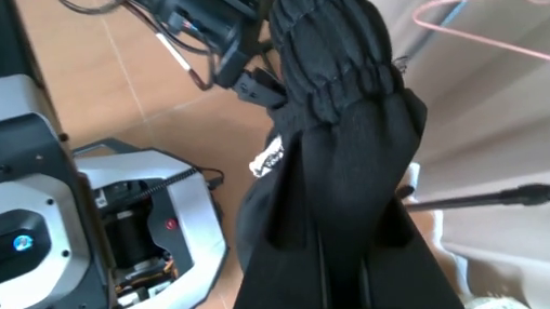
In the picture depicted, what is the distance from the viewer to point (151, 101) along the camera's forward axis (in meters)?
1.30

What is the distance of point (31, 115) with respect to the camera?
1.369ft

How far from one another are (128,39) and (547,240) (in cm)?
146.3

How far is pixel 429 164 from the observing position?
3.998 ft

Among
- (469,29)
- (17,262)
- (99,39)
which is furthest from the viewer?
(99,39)

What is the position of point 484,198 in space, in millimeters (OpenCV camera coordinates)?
(367, 77, 584)

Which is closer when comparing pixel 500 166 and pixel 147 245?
pixel 500 166

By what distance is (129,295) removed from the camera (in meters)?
1.02

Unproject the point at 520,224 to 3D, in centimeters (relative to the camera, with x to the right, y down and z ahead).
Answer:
(64.6, 18.4, 86.8)

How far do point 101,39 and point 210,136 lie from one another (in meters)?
0.55

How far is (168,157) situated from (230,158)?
0.983 ft

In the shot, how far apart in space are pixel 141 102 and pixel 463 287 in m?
1.37

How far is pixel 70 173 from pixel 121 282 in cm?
70.2

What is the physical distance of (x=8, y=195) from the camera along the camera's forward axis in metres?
0.40

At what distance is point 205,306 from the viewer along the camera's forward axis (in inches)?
46.69

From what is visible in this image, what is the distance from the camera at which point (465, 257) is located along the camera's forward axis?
1216 millimetres

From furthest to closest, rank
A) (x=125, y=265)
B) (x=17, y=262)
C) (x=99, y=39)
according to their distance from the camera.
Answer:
(x=99, y=39) > (x=125, y=265) > (x=17, y=262)

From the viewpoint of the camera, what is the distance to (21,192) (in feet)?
1.33

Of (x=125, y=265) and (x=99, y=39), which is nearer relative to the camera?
(x=125, y=265)

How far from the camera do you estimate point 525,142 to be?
0.73 metres

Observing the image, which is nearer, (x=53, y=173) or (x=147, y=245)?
(x=53, y=173)

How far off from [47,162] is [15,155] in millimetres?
34

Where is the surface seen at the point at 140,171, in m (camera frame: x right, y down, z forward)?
(-0.375, 0.046, 1.002)
